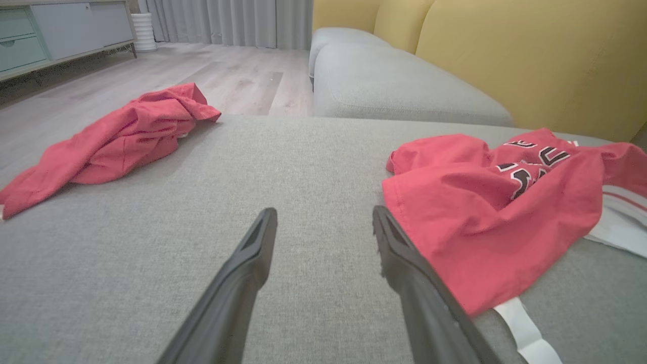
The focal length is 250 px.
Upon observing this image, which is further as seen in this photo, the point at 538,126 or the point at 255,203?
the point at 538,126

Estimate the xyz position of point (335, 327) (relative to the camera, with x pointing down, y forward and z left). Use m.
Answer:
(0.093, 0.170, -0.008)

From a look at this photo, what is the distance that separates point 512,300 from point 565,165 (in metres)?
0.170

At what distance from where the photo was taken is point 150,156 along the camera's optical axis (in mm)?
296

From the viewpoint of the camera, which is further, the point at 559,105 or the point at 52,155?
the point at 559,105

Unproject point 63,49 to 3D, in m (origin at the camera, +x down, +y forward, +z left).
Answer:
(-1.033, 1.639, 1.867)

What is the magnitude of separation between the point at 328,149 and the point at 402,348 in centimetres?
24.9

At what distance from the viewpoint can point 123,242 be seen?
20.8 centimetres

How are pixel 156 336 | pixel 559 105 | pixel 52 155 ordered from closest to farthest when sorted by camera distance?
pixel 156 336 → pixel 52 155 → pixel 559 105

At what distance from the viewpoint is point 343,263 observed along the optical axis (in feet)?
0.670

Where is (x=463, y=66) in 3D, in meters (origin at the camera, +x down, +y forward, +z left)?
(-0.537, 1.031, -0.595)

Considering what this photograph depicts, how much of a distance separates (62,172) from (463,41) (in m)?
1.354

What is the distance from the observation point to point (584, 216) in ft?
0.754

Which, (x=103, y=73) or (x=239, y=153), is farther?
(x=103, y=73)

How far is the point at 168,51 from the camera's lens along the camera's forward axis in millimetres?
2803

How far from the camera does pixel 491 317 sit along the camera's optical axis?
181 mm

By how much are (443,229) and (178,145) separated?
343 mm

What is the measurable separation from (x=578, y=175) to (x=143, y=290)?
0.416 m

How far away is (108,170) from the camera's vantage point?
26.5cm

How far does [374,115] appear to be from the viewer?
26.46 inches

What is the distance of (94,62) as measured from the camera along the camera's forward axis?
7.275 feet

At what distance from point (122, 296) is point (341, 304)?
0.161m

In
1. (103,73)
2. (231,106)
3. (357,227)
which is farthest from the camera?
(103,73)
